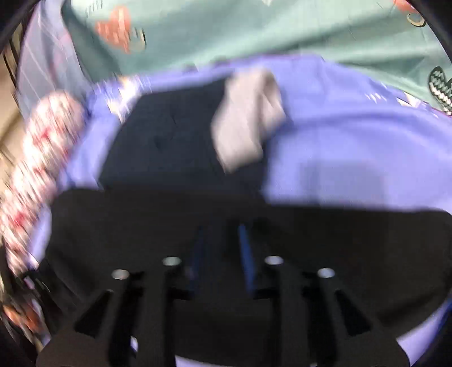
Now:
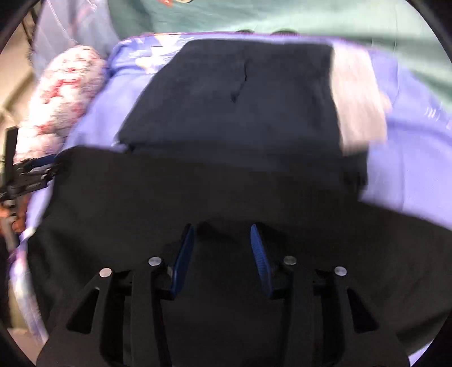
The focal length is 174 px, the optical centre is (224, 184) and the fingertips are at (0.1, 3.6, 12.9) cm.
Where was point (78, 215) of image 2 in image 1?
[75, 244]
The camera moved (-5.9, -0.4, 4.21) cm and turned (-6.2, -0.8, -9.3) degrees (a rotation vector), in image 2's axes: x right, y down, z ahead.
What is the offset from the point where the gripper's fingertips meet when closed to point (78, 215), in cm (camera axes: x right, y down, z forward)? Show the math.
In image 1: (75, 244)
Lens distortion: too large to triangulate
Estimated depth ≈ 17.5 cm
Right of the camera ≈ -20.1 cm
Down from the camera ≈ 4.2 cm
Offset = (right, down, depth) - fingertips = (-20.1, 4.2, 17.5) - (0.1, 3.6, 12.9) = (-20.2, 0.6, 4.6) cm
If I closed now, would that point be between the fingertips? no
